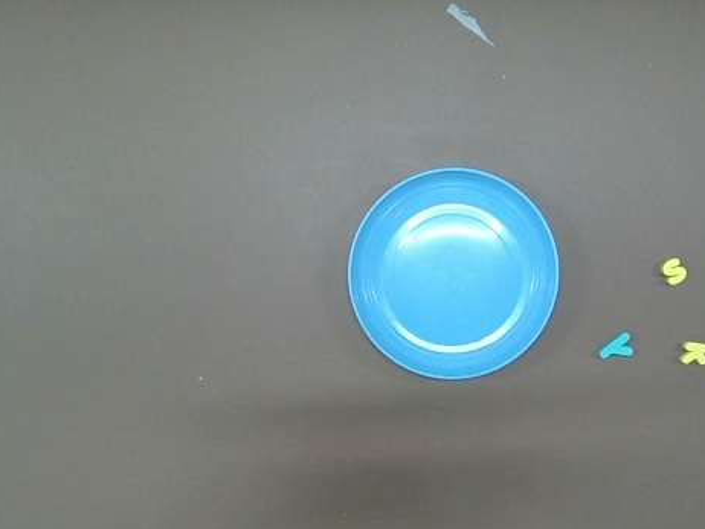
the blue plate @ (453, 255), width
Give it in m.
0.196 metres.

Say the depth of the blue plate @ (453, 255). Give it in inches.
22.5 inches.

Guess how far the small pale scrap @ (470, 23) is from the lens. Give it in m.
0.550 metres.

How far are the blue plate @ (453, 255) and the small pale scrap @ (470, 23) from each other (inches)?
8.5 inches.

